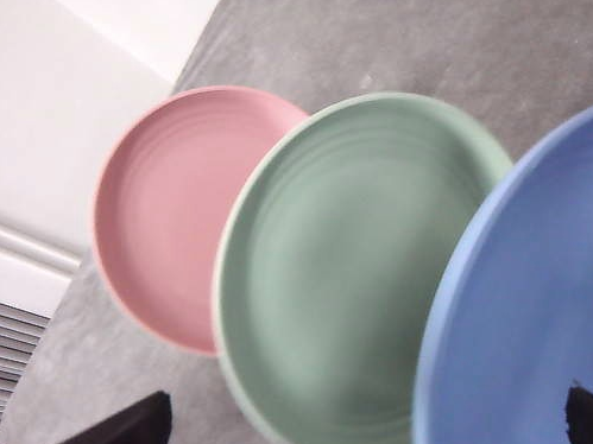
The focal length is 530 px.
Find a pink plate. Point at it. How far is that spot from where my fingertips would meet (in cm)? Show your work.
Where the fingertips would meet: pixel (372, 407), depth ≈ 12.3 cm
Pink plate: pixel (182, 209), depth ≈ 40.6 cm
Ahead = object depth - fingertip depth = 40.6 - 12.3 = 28.3 cm
Right of the fingertips ≈ -14.2 cm
Down from the fingertips ≈ -8.2 cm
Total distance = √(ahead² + right² + down²) = √(28.3² + (-14.2)² + (-8.2)²) = 32.7 cm
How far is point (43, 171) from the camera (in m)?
1.351
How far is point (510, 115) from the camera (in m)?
0.418
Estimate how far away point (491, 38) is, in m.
0.462
